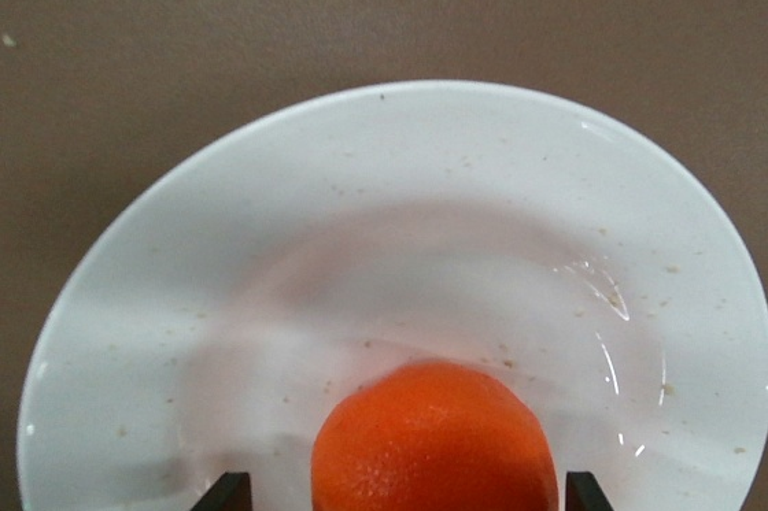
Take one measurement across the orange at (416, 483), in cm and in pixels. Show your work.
Actual span ≈ 6.9 cm
Edges: (312, 483), (557, 483)
Span in the image = 557 - 312 = 245 px
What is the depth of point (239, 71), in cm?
14.3
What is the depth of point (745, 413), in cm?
17.1
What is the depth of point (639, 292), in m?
0.167
